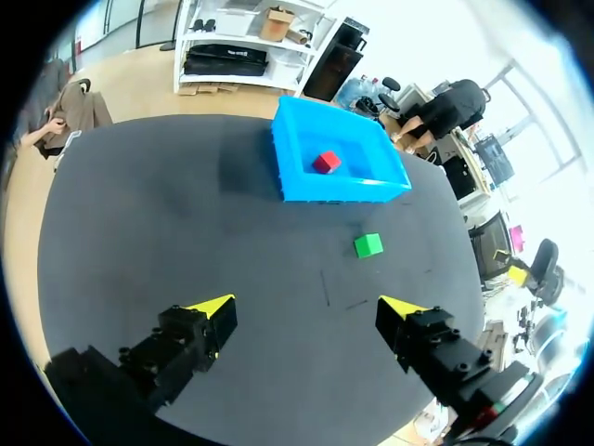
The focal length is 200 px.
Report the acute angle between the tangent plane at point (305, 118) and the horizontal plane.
84 degrees
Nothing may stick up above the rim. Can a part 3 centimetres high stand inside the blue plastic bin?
yes
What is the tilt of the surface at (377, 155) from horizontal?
88 degrees
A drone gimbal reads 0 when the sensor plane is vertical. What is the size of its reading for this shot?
59 degrees
